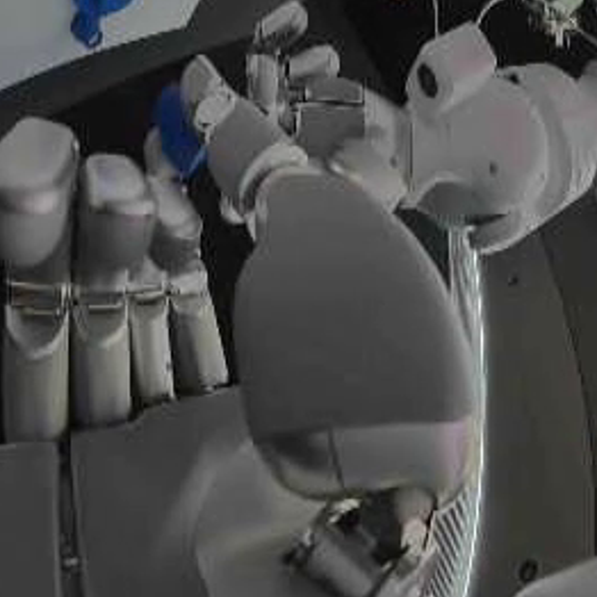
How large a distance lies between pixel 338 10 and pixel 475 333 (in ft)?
7.550

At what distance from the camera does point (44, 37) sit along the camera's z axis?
0.126 meters

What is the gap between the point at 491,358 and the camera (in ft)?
6.151

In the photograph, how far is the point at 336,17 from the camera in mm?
2072

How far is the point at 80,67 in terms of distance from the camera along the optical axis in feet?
0.635

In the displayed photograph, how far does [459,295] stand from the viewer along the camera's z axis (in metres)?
2.215

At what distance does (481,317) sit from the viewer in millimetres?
2050

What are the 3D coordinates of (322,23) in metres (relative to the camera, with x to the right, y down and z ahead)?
(0.244, -1.520, 1.815)

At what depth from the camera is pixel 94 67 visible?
21.0 cm

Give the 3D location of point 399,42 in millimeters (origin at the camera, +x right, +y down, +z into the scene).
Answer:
(1005, -1741, 2297)

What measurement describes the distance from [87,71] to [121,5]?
0.331 ft

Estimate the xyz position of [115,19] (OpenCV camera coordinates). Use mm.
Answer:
(-145, -180, 173)

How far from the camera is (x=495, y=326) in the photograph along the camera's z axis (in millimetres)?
1980

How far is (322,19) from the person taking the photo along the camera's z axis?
1841 millimetres
